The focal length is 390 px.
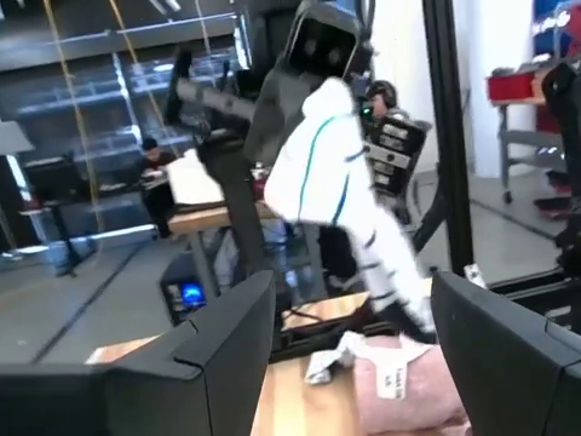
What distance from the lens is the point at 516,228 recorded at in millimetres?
2977

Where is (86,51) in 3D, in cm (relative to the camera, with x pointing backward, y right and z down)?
(-417.3, -207.3, -170.1)

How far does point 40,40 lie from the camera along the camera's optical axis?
13.530 feet

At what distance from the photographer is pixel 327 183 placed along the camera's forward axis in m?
0.213

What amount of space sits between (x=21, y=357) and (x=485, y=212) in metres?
3.796

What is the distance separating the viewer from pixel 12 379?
3.7cm

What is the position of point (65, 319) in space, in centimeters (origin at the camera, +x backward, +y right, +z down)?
(-323.3, -177.4, 80.5)

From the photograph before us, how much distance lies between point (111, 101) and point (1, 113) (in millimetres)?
1091

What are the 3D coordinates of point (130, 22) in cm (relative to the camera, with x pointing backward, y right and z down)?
(-414.8, -163.0, -200.1)

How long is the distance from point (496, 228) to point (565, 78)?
274.2 cm

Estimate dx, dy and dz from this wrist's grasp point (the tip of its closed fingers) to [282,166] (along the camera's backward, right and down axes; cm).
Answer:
(-11.2, -2.3, -4.9)

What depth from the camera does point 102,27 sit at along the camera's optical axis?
414.7 cm

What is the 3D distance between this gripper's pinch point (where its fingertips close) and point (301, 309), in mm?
771

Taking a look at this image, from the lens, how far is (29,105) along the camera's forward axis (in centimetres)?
425.5

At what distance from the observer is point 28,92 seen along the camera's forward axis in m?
4.225

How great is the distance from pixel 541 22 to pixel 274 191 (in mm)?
4578

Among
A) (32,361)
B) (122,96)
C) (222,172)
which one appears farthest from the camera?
(122,96)

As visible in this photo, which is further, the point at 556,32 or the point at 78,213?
the point at 78,213

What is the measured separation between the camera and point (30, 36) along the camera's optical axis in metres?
4.109

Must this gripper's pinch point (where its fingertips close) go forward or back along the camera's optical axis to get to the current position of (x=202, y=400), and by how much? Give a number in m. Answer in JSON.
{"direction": "back", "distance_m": 0.051}

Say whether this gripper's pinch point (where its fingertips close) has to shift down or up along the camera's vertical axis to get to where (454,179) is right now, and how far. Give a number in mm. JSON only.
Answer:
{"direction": "up", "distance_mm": 84}

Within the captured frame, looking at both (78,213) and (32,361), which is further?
(78,213)

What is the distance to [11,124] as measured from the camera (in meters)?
4.280

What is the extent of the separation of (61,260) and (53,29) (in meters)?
2.389

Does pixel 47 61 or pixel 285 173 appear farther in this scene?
pixel 47 61

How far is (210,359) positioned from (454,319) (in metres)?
0.057

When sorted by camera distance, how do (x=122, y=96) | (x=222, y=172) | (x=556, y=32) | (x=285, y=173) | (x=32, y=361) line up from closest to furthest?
(x=285, y=173) < (x=222, y=172) < (x=32, y=361) < (x=556, y=32) < (x=122, y=96)
